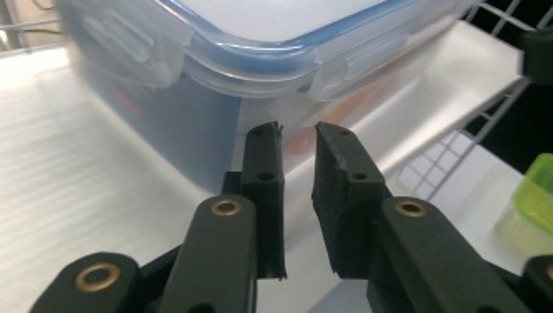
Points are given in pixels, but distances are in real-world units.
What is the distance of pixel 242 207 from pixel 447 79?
0.669 ft

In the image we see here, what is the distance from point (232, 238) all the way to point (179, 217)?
0.969 feet

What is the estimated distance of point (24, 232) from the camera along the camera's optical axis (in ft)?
1.026

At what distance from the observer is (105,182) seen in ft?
1.196

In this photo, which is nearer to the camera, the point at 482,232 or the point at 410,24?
the point at 410,24

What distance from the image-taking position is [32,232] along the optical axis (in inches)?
12.36

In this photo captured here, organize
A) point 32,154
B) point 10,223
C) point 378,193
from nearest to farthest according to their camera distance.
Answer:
1. point 378,193
2. point 10,223
3. point 32,154

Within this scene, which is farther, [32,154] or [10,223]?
[32,154]

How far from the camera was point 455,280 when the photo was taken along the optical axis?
5.5 cm

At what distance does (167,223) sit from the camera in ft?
1.106

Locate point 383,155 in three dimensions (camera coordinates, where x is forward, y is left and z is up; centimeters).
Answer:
(17.1, -5.0, 0.0)

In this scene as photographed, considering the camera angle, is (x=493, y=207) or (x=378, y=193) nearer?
(x=378, y=193)

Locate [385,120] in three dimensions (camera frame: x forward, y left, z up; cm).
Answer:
(18.7, -5.6, 1.8)

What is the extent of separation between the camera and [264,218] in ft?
0.268

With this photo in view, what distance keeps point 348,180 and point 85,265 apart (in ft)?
0.176

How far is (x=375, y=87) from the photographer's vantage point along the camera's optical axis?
0.565 feet

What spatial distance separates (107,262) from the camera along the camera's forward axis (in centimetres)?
6.1

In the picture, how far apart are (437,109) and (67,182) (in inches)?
13.35

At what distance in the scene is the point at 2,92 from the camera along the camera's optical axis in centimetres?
41.1

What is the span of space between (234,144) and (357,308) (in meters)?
0.252

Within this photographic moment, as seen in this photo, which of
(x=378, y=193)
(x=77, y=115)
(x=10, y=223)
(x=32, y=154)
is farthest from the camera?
(x=77, y=115)

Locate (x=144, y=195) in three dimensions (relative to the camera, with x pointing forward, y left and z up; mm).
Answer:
(359, 132, -39)

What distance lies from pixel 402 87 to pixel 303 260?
0.634 ft
